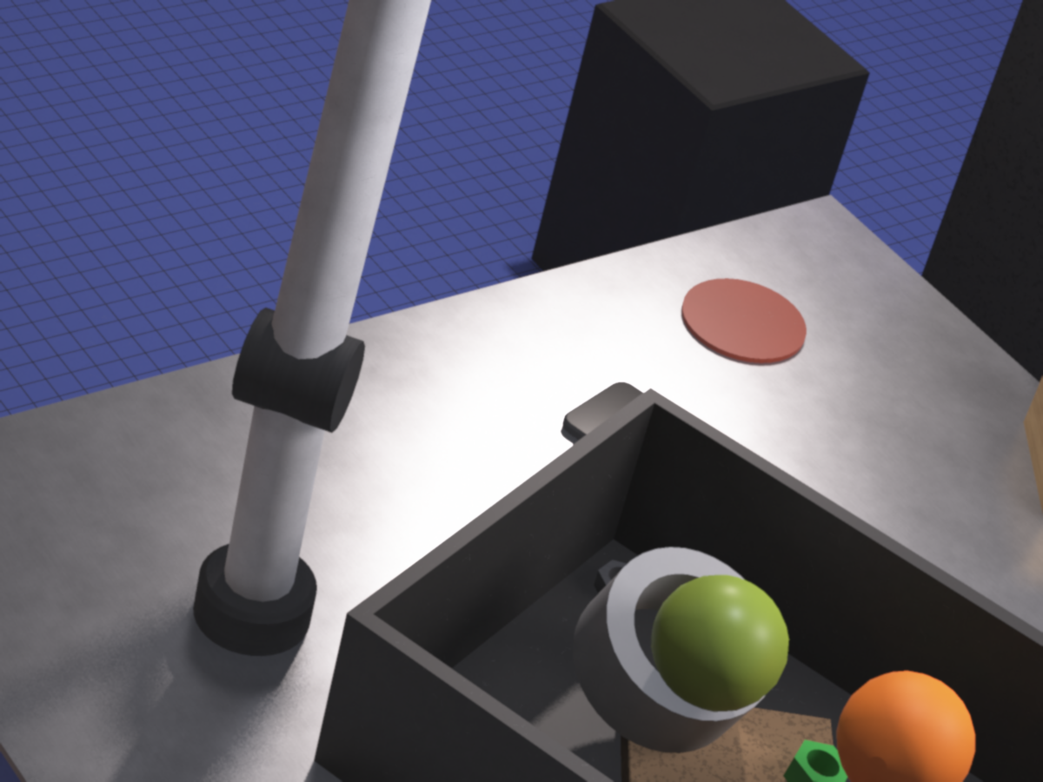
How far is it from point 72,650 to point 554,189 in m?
1.77

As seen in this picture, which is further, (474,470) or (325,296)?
(474,470)

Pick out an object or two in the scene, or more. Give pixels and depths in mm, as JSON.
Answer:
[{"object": "nut", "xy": [816, 762], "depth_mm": 1595}]

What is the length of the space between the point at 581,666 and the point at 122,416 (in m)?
0.37

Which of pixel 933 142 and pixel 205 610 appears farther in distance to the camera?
pixel 933 142

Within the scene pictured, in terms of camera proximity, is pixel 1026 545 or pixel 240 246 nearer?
pixel 1026 545

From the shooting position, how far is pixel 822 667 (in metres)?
1.70

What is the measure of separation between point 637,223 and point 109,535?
5.152ft

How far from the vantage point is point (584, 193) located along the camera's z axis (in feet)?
10.62

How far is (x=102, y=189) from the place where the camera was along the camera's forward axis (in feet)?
10.83

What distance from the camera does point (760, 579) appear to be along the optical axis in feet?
5.56

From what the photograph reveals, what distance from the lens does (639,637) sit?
1.69 metres

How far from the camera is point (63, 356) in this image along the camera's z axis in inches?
119.96

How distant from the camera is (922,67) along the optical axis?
154.39 inches

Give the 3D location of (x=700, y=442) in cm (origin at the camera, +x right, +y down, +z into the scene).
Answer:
(11.0, 3.2, 167.8)

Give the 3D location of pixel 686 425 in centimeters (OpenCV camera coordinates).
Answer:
(10.2, 2.1, 167.8)

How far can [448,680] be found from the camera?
4.805ft

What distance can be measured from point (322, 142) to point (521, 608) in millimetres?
375
